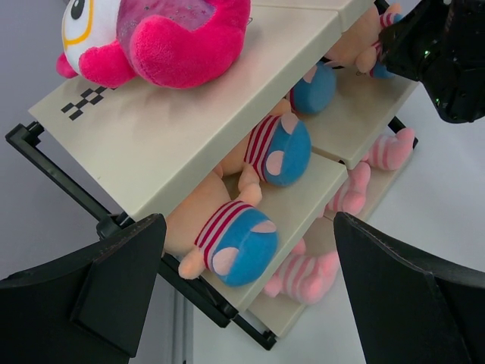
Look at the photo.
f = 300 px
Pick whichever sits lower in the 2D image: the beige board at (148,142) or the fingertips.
The fingertips
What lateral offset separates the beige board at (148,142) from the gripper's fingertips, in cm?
Left 7.5 cm
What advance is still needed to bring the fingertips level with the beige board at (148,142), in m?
0.083 m
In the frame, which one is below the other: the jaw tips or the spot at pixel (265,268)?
The spot at pixel (265,268)
